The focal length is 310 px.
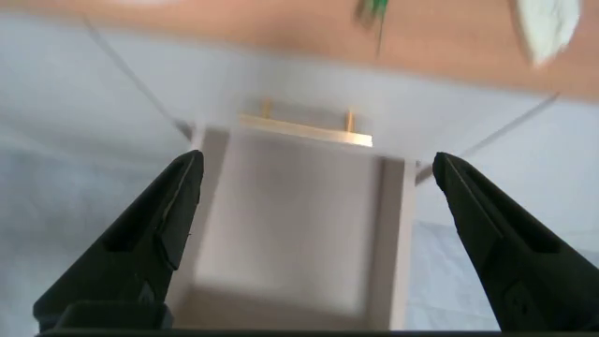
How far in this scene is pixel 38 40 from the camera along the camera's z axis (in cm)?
26.4

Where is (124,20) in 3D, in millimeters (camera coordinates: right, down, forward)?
(-134, -115, 236)

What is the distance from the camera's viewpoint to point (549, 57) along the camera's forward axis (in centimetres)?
22.5

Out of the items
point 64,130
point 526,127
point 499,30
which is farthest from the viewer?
point 64,130

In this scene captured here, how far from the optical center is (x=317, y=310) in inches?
21.38

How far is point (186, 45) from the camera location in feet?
0.82

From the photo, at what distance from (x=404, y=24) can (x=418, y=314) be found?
0.92 metres

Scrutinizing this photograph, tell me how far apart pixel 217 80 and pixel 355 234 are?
0.40 metres

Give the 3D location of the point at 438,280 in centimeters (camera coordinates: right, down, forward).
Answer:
(42.9, 34.4, 92.7)

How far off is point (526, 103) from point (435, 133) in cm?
9.6

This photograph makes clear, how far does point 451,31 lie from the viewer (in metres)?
0.23

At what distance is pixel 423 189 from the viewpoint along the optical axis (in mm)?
626

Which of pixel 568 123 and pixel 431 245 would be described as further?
pixel 431 245

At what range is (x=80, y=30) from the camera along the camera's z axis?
0.799ft

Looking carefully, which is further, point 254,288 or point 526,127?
point 254,288

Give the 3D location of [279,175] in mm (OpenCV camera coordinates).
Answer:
(-37, 16, 611)

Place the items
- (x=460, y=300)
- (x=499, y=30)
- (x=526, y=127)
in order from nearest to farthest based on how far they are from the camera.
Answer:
(x=499, y=30) → (x=526, y=127) → (x=460, y=300)

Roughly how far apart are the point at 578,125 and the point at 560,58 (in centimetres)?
12.5

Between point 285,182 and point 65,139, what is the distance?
0.42 m

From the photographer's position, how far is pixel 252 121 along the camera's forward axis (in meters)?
0.36

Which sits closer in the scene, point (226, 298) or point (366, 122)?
point (366, 122)

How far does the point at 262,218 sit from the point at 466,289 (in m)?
0.72

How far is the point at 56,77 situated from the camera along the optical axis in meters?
0.33
